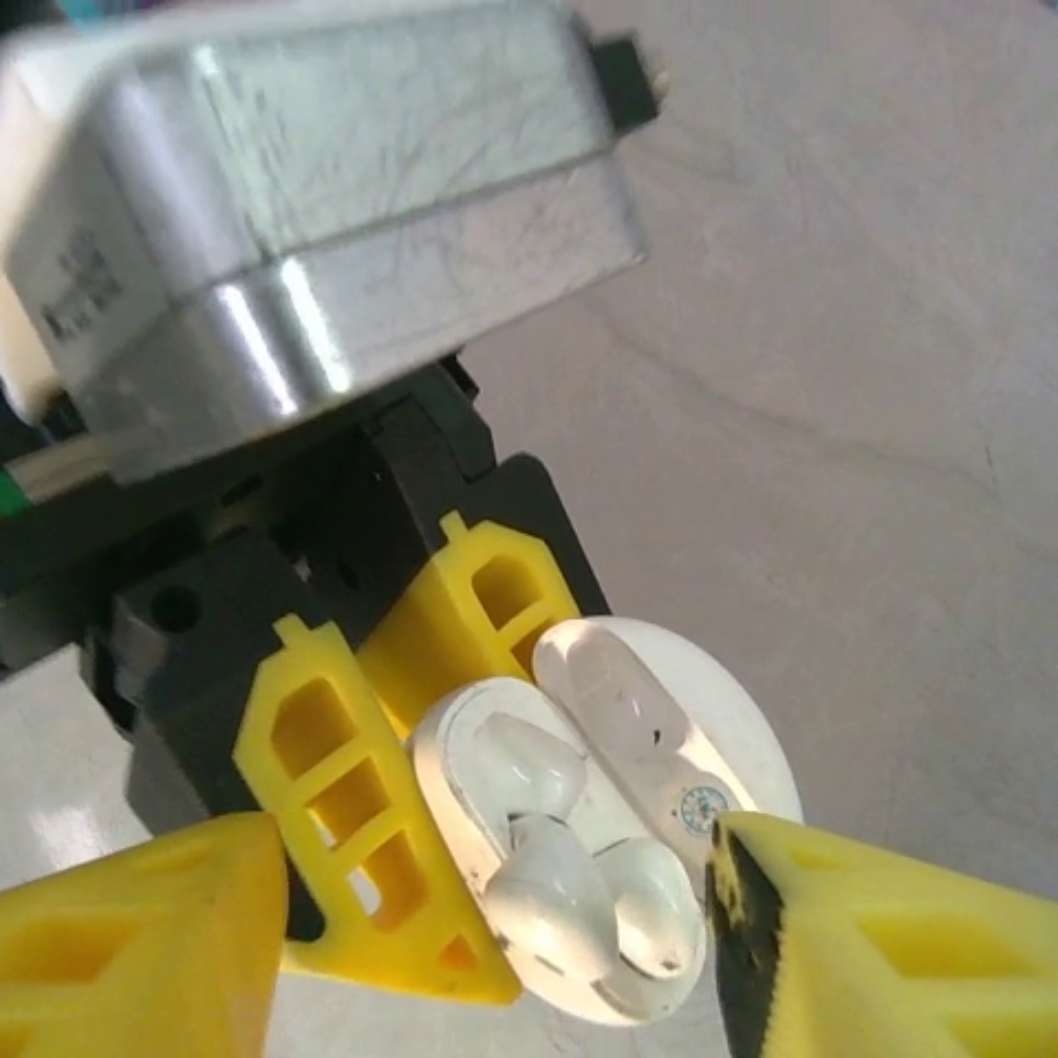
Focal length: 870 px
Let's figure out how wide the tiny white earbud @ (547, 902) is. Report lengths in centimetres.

1.6 centimetres, roughly.

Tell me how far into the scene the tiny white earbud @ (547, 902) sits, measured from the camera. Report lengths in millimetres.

Around 102 millimetres.

